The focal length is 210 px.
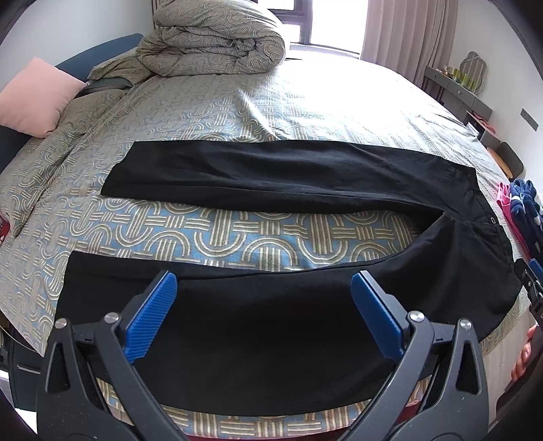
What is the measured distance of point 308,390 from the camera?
139 mm

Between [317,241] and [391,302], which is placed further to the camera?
[317,241]

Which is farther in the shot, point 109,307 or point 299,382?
point 109,307

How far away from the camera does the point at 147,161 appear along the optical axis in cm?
33.8

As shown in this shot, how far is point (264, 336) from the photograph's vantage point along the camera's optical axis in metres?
0.170

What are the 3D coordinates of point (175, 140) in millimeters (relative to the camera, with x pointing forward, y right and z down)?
(380, -175, -152)

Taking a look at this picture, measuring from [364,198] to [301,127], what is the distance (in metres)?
0.237

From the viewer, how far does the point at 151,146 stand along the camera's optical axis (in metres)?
0.367

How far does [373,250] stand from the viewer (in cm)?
24.2

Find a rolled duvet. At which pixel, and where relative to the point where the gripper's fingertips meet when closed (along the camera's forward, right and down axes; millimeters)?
(217, 41), offset (473, -180, -731)

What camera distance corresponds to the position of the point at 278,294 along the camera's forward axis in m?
0.178

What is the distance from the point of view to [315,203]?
0.273 meters

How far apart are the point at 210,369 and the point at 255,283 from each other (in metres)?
0.098

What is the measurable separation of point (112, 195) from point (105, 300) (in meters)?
0.191

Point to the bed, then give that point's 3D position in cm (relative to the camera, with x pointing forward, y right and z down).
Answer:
[238,237], at (25.4, -3.0, 2.6)

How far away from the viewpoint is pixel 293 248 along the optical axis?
24.6 cm

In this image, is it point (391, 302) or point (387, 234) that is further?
point (387, 234)

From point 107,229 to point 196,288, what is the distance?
0.188 metres

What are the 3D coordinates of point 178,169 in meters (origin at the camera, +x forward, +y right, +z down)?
(0.327, -0.142, -0.078)

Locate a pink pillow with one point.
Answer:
[33,95]
